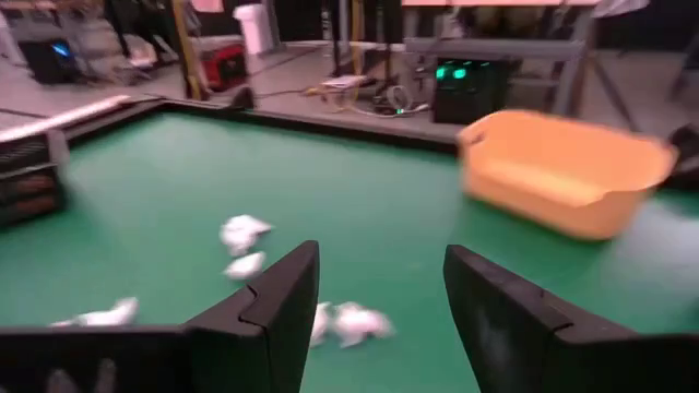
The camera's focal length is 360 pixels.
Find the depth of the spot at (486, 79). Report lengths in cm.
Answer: ~262 cm
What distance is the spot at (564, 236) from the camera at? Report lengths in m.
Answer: ~0.31 m
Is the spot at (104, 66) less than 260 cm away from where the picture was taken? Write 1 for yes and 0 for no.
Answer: 0
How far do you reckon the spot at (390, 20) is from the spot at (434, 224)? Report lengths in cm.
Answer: ~353 cm
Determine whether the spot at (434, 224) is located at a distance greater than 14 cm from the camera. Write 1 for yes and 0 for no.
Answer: 1
